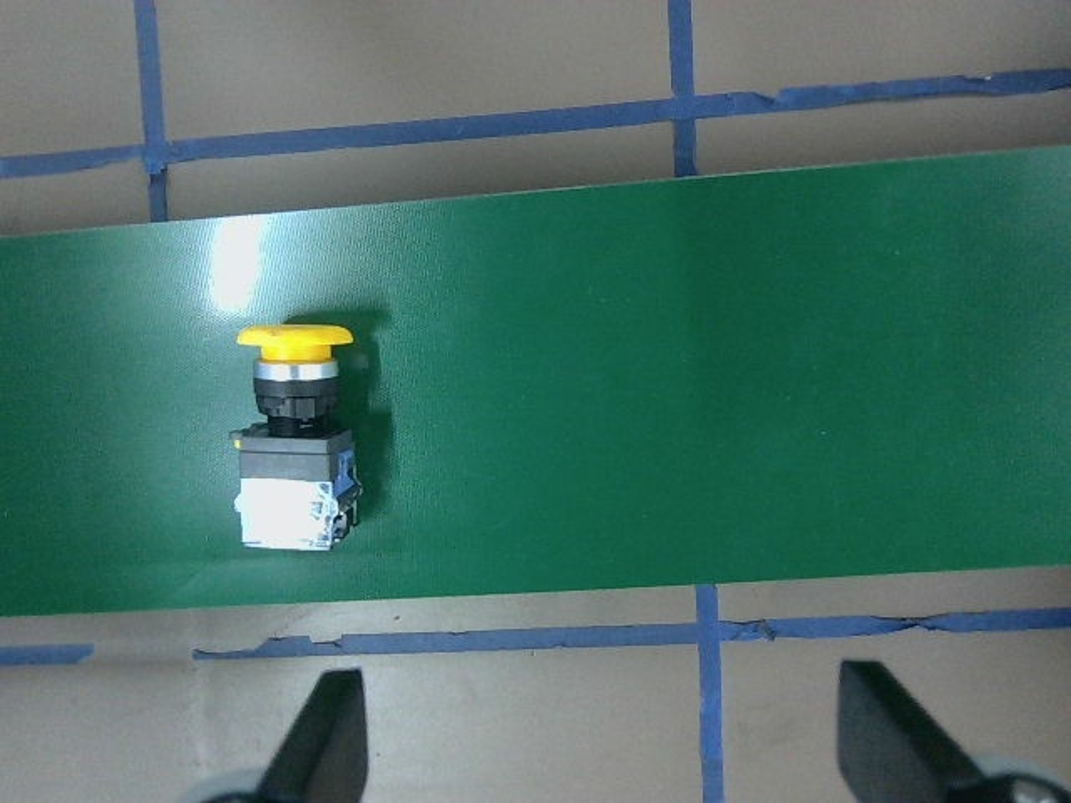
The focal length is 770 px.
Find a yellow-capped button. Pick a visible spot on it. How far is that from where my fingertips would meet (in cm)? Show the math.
Where the fingertips would meet: at (597, 687), depth ≈ 16.0 cm
Yellow-capped button: at (288, 342), depth ≈ 27.4 cm
Ahead = object depth - fingertip depth = 27.4 - 16.0 = 11.4 cm
Right of the fingertips ≈ -10.2 cm
Down from the fingertips ≈ -7.9 cm
Distance = √(ahead² + right² + down²) = √(11.4² + (-10.2)² + (-7.9)²) = 17.2 cm
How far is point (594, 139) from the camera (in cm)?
34.7
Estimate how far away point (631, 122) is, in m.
0.345
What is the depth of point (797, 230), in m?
0.278
